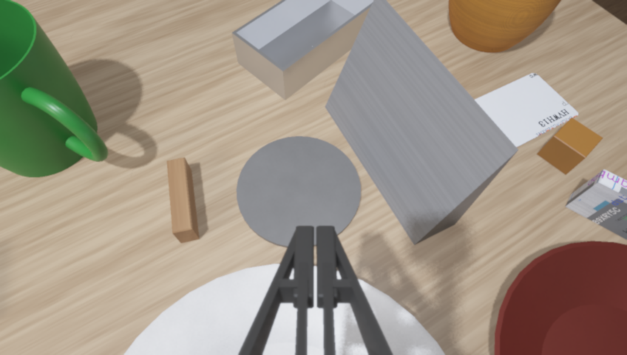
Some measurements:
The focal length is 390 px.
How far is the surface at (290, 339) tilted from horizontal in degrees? 20°
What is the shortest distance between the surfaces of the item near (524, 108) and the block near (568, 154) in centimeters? 0.6 cm
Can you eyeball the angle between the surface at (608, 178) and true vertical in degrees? 90°
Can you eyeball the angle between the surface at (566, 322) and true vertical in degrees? 90°
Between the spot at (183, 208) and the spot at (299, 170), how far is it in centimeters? 8.8 cm
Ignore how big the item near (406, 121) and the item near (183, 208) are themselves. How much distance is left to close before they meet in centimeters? 12.0 cm
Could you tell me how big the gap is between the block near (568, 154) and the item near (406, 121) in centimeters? 9.4 cm
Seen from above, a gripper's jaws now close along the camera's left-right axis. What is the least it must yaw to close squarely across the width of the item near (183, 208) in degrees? 15°
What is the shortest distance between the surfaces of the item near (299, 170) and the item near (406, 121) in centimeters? 0.8 cm
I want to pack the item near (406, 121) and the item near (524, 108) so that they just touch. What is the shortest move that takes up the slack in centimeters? 6.7 cm
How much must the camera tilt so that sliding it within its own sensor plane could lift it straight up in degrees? 61°
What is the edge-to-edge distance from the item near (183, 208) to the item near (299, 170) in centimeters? 3.0 cm
